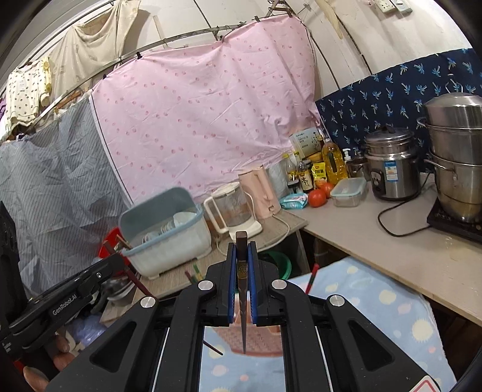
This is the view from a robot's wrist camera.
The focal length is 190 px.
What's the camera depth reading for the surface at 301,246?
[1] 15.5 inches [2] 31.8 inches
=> 2
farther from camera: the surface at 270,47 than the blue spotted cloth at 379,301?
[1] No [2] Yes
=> 2
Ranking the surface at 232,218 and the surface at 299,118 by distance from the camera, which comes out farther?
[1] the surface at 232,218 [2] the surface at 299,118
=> 2
